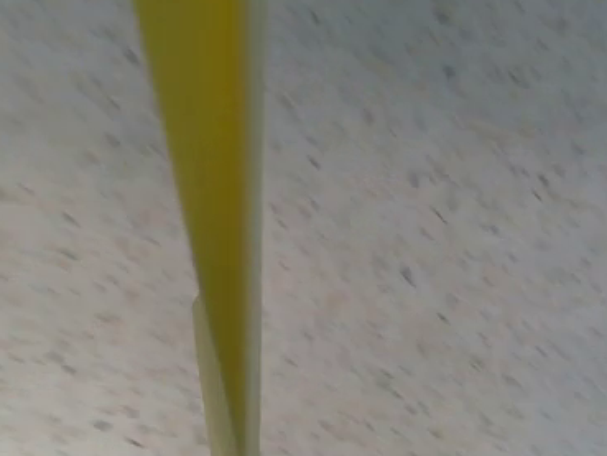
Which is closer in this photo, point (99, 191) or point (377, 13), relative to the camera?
point (99, 191)

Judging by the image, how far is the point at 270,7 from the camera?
0.204 meters

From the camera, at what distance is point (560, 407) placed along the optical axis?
0.786ft

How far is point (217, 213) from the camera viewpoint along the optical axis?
0.676 ft

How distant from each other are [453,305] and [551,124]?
71 mm

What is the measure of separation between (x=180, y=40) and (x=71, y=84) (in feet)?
0.119

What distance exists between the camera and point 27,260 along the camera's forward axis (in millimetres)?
187

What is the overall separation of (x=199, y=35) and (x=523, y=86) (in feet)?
0.363

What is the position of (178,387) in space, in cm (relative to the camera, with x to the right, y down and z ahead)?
(-4.0, 5.1, 20.1)

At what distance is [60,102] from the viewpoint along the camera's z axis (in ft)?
0.616

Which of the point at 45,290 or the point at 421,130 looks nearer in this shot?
the point at 45,290

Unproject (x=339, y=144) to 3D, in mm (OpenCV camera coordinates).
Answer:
(11, -27, 212)

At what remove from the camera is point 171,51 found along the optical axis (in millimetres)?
199

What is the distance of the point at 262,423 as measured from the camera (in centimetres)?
20.9

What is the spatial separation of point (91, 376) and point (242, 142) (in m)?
0.088

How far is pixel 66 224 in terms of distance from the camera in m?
0.190
